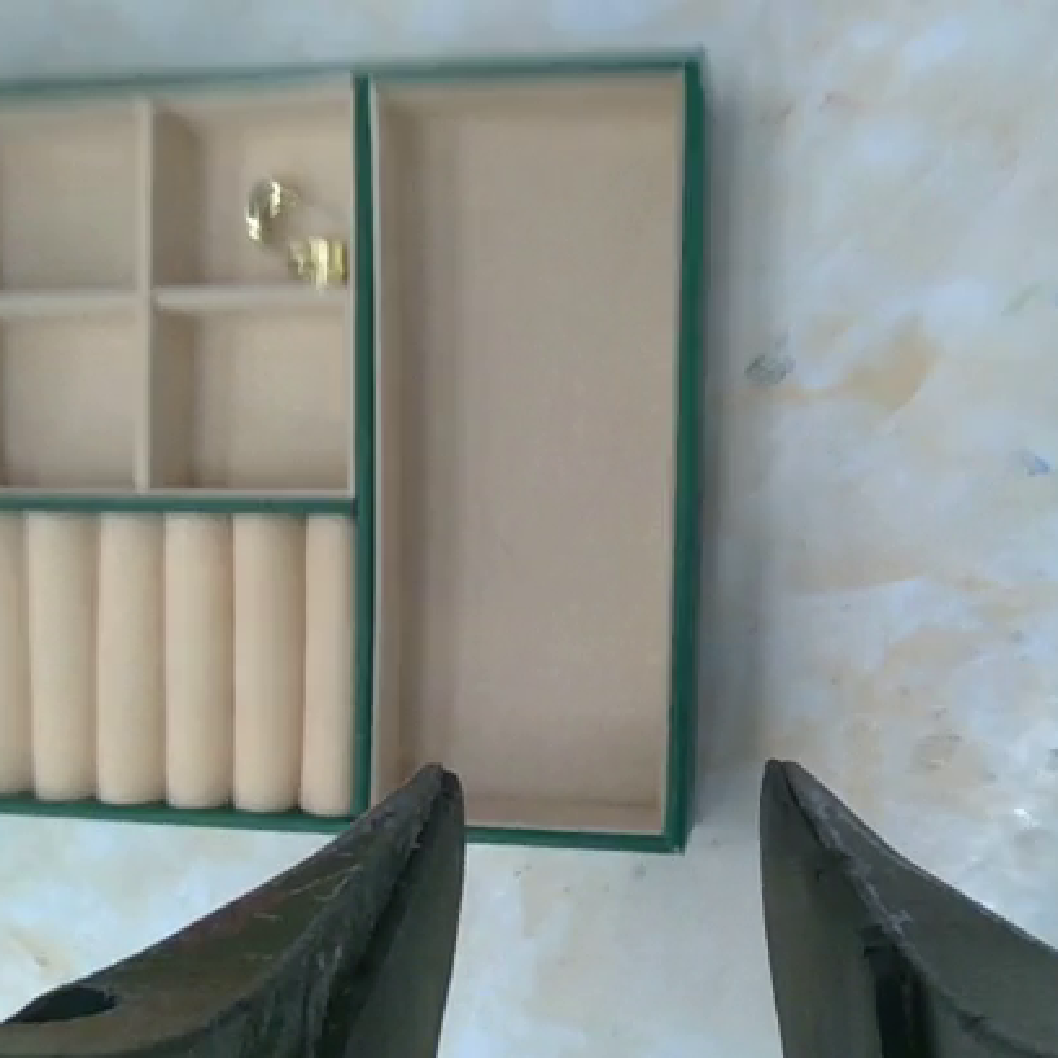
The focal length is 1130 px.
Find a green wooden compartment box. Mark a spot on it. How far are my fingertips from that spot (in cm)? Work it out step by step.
Where the fingertips would meet: at (611, 785), depth ≈ 14.9 cm
Green wooden compartment box: at (216, 452), depth ≈ 25.5 cm
Ahead = object depth - fingertip depth = 25.5 - 14.9 = 10.6 cm
Right of the fingertips ≈ -9.3 cm
Down from the fingertips ≈ -6.1 cm
Distance = sqrt(ahead^2 + right^2 + down^2) = sqrt(10.6^2 + (-9.3)^2 + (-6.1)^2) = 15.4 cm
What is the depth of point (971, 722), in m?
0.235
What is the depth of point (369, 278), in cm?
22.9
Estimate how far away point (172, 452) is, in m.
0.249
